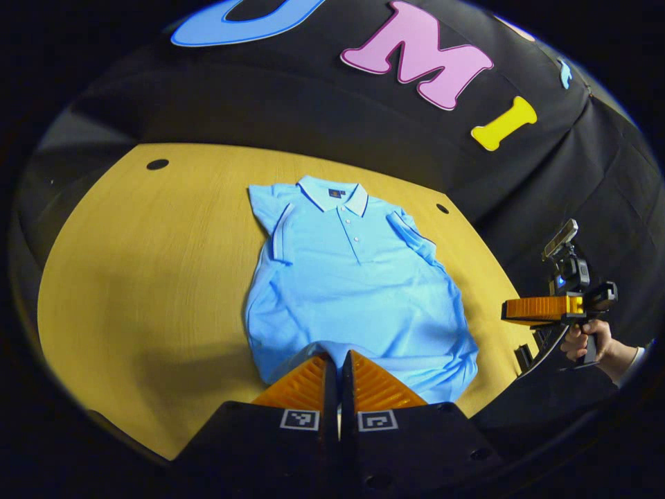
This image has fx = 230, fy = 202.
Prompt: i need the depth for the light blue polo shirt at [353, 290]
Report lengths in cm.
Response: 31.4 cm.

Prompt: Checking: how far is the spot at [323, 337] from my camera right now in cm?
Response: 24.6 cm.

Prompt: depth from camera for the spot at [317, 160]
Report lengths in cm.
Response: 57.7 cm.

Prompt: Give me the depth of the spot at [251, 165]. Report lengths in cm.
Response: 46.1 cm.

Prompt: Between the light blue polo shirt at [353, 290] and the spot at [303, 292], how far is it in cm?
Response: 7.6 cm.

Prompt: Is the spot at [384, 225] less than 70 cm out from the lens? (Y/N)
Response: Y.

